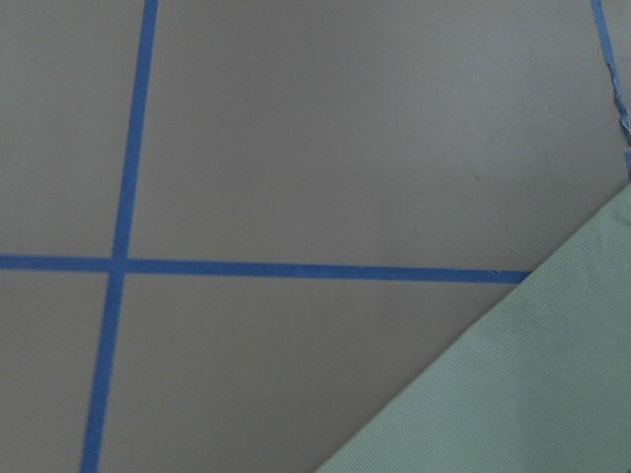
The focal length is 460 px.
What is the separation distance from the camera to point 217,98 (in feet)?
1.13

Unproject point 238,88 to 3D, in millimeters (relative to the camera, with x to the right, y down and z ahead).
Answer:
(-59, -115, 348)

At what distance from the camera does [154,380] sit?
28.5 cm

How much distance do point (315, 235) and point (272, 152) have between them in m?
0.07

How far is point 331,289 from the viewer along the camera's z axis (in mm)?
318

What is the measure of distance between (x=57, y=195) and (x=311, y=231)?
17.2cm

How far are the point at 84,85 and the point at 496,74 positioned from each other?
12.88 inches

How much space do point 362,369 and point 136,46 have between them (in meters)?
0.29

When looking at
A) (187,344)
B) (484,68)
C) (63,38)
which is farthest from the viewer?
(484,68)

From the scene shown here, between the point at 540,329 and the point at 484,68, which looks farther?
the point at 484,68

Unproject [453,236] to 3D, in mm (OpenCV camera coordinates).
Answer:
(102, -2, 342)

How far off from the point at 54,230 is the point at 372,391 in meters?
0.23

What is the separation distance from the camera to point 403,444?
29.6 cm

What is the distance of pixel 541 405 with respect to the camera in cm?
31.8

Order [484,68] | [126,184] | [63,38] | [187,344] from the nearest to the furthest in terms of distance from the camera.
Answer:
[187,344] < [126,184] < [63,38] < [484,68]

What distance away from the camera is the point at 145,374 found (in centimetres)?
28.5

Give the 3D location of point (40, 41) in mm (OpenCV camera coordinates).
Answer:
(-201, -145, 334)

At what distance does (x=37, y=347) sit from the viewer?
0.918 ft

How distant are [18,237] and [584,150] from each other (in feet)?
1.42

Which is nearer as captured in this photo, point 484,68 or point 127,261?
point 127,261

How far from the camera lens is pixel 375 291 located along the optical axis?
322mm

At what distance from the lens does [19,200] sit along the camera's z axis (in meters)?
0.30

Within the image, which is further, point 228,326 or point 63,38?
point 63,38
